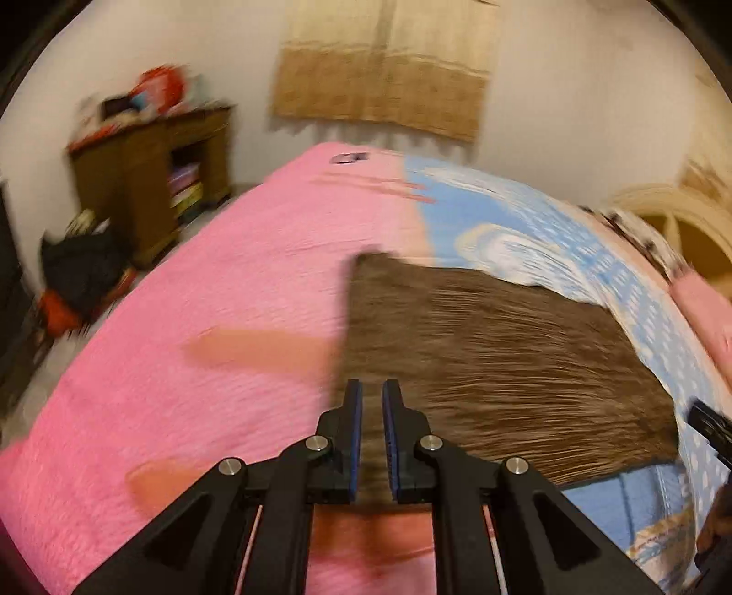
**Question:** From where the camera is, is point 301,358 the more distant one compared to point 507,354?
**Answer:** nope

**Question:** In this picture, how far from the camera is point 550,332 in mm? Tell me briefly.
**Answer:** The z-distance from the camera to point 550,332 is 263 mm.

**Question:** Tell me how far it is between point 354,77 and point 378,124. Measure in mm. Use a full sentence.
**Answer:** The segment joining point 354,77 and point 378,124 has a length of 395 mm.

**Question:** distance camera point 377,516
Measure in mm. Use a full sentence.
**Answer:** From the viewpoint of this photo, point 377,516 is 117 mm away.

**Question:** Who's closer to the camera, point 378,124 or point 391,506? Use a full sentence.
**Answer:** When point 378,124 and point 391,506 are compared by distance to the camera, the closer is point 391,506.

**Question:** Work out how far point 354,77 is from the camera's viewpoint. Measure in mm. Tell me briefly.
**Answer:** The z-distance from the camera to point 354,77 is 1319 mm.

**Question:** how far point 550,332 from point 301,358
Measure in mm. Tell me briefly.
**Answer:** The 3D distance between point 550,332 and point 301,358 comes to 258 mm.

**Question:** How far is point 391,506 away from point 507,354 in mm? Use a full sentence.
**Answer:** The direct distance between point 391,506 and point 507,354 works out to 167 mm.

